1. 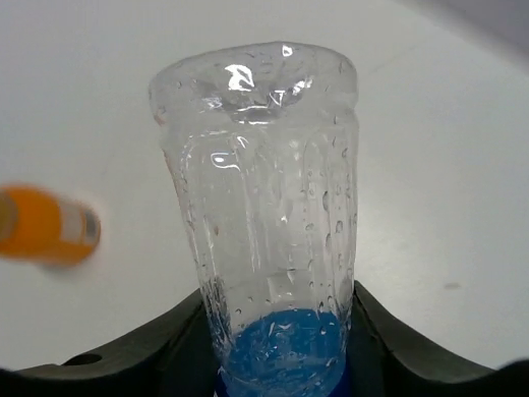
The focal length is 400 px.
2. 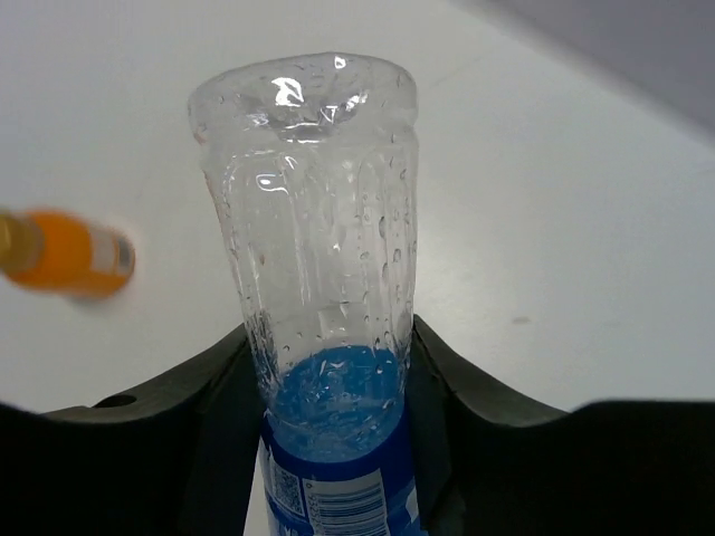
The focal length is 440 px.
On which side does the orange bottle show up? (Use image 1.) Left
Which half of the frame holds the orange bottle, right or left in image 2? Left
